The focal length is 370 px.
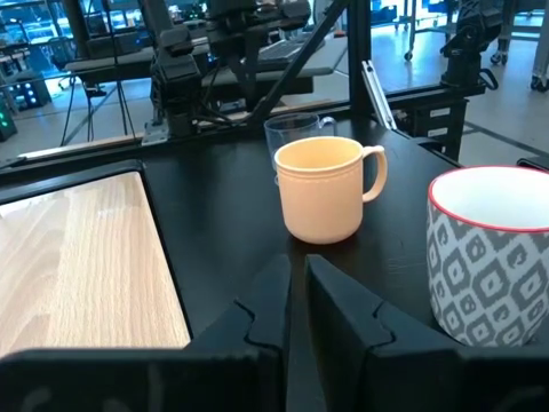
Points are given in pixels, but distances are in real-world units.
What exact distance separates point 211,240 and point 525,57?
5.567 metres

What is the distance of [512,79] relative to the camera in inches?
158.40

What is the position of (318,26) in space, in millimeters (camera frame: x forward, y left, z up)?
(707, -83, 340)

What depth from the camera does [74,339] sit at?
25.3 cm

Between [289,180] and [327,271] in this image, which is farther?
[289,180]

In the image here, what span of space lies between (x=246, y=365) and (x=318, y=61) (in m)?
0.986

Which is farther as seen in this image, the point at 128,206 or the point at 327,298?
the point at 128,206

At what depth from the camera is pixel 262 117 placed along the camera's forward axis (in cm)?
76.0

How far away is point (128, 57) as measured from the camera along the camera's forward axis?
108.0cm

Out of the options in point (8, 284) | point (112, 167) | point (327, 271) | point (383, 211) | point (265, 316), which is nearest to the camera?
point (265, 316)

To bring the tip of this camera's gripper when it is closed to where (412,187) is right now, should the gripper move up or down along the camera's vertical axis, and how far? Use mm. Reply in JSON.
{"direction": "up", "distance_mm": 44}

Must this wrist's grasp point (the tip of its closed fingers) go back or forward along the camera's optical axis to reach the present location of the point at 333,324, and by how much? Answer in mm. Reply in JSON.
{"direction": "back", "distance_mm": 33}

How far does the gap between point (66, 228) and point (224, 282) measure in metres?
0.195

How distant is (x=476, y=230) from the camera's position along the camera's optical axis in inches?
8.32

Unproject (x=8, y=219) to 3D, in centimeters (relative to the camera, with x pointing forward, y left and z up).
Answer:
(44.4, 32.9, -1.6)

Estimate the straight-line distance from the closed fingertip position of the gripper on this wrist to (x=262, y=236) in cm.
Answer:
31.2

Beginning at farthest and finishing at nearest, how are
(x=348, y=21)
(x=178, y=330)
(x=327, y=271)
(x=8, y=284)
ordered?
(x=348, y=21) → (x=8, y=284) → (x=178, y=330) → (x=327, y=271)

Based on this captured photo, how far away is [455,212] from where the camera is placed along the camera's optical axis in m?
0.248

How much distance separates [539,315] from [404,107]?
649 mm

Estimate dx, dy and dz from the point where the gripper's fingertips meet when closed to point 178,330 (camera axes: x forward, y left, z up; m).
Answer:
(0.141, 0.072, -0.065)

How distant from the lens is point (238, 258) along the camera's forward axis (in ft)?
1.274

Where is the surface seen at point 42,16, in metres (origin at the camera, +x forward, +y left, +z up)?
(4.423, 2.835, 2.315)

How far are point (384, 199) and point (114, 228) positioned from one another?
0.315 metres

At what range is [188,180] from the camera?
0.582 meters

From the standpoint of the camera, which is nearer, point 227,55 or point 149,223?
point 149,223

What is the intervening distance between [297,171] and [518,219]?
0.172m

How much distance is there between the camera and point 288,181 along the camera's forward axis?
35.2cm
